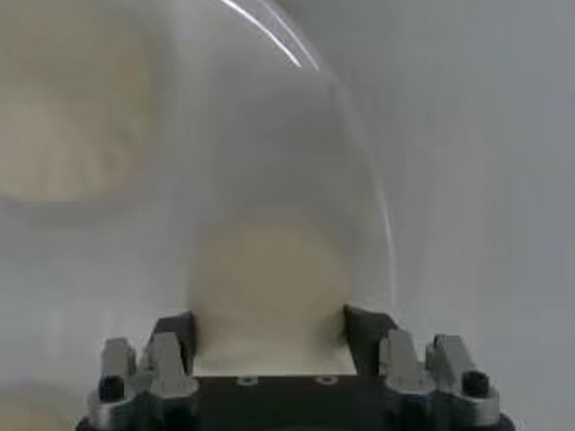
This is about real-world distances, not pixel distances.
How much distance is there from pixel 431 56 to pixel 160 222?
0.502ft

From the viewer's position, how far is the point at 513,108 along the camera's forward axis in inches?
11.44

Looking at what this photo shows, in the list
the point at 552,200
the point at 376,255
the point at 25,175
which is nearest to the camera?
the point at 25,175

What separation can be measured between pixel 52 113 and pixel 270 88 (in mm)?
96

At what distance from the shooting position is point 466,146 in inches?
11.12

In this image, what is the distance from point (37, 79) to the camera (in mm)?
227

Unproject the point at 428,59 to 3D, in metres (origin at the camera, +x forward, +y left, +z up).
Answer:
(0.271, -0.068, 0.076)

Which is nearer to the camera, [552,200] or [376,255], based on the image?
[376,255]

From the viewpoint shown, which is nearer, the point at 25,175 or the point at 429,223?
the point at 25,175

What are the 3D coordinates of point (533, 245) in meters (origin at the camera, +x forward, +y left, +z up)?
(0.302, -0.130, -0.016)

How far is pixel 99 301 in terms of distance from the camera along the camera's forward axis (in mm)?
241

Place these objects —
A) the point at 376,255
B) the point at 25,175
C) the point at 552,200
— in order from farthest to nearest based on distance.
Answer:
the point at 552,200 > the point at 376,255 > the point at 25,175

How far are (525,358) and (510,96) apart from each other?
0.138 m

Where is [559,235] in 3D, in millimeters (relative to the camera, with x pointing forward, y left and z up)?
(307, -145, -11)

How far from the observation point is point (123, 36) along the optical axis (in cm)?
23.2

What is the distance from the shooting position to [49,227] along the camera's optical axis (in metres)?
0.236

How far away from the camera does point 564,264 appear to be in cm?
31.0

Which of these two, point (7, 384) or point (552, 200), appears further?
point (552, 200)

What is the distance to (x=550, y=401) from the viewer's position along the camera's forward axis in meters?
0.314

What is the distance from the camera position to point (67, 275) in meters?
0.238

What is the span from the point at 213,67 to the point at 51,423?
6.78 inches

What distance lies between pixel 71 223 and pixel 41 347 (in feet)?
0.184

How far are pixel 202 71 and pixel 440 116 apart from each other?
0.389 feet
